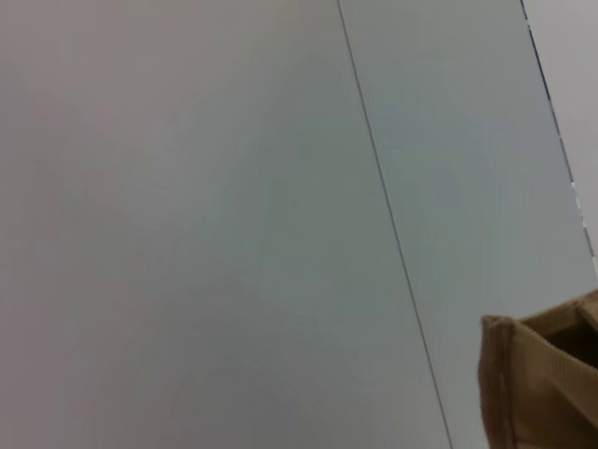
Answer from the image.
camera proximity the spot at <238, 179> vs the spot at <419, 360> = The spot at <238, 179>.
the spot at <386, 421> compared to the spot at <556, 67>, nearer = The spot at <386, 421>.
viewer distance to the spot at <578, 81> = 79 cm.
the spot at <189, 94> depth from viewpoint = 45 cm.
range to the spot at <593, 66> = 77 cm.
